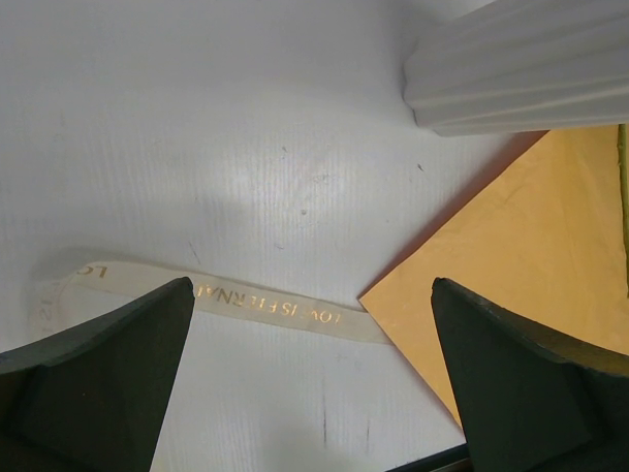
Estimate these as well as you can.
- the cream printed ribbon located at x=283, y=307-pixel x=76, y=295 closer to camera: pixel x=76, y=295
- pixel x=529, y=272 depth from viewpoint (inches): 15
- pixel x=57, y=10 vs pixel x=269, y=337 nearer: pixel x=57, y=10
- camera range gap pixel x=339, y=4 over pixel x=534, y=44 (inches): 3
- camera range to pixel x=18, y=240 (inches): 9
